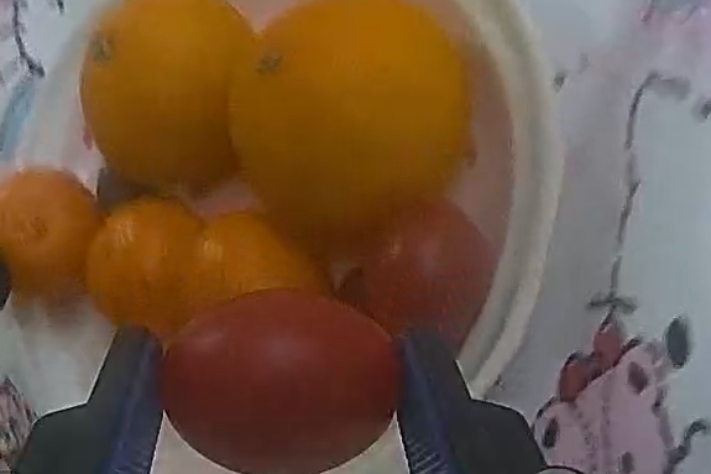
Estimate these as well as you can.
In the OpenGL convention, where the camera looks down the negative z axis, which object has the more negative z value, the small orange at (45, 220) or the oval red tomato at (278, 383)?
the small orange
Suppose the small orange at (45, 220) is centered in the frame; which way should the camera turn to center the oval red tomato at (278, 383) instead, left or right?
right
Looking through the camera, which side of the small orange at (45, 220) does the oval red tomato at (278, 383) sit on, right or left?
right
If a ripple spread out evenly in all directions from the camera, which object would it pass second, the oval red tomato at (278, 383) or the small orange at (45, 220)?
the small orange
